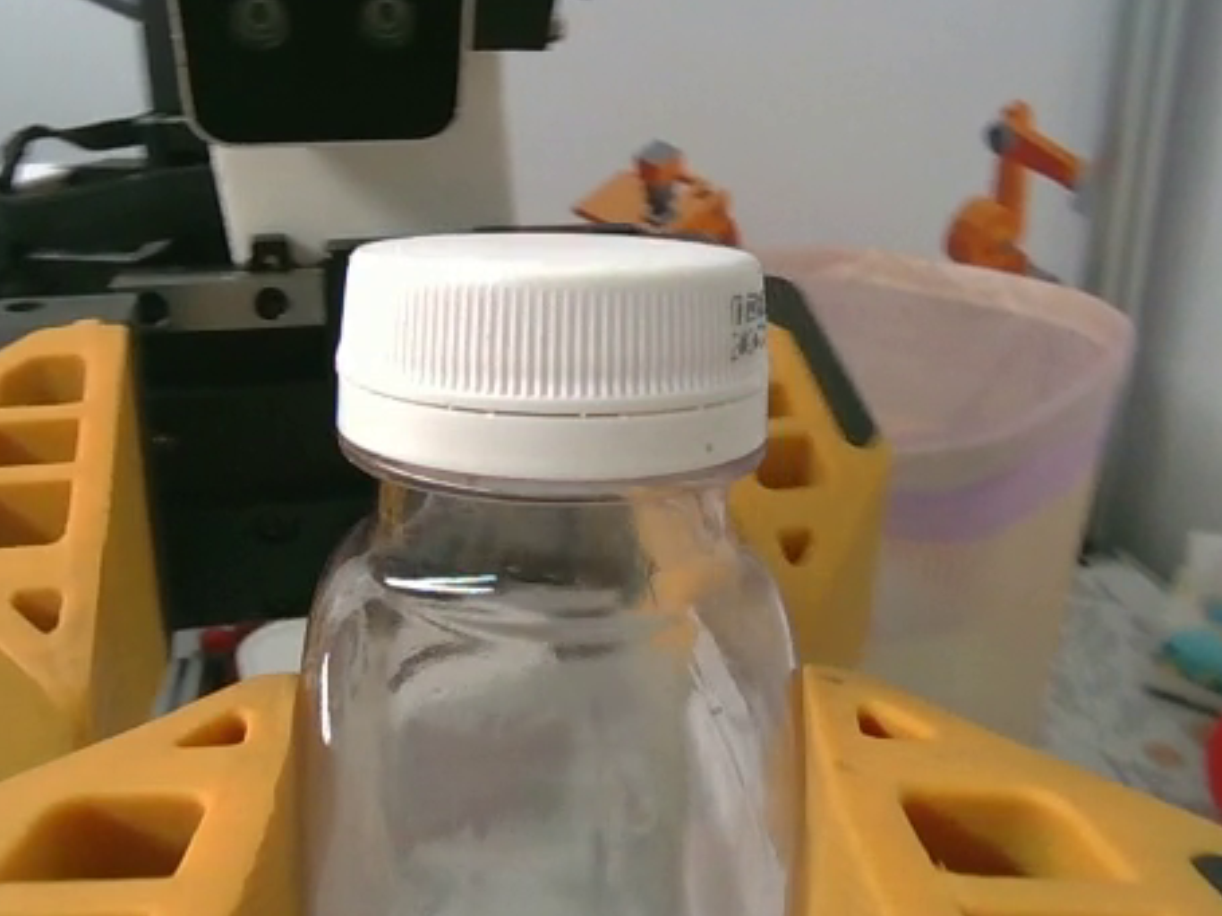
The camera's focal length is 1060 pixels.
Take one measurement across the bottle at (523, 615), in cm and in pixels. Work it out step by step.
True size ≈ 4.1 cm
Endpoints: (312, 615), (785, 615)
Size in the image = 785 − 312 = 473 px
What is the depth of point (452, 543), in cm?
8.7
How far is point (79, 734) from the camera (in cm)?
10.7
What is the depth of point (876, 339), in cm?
66.7
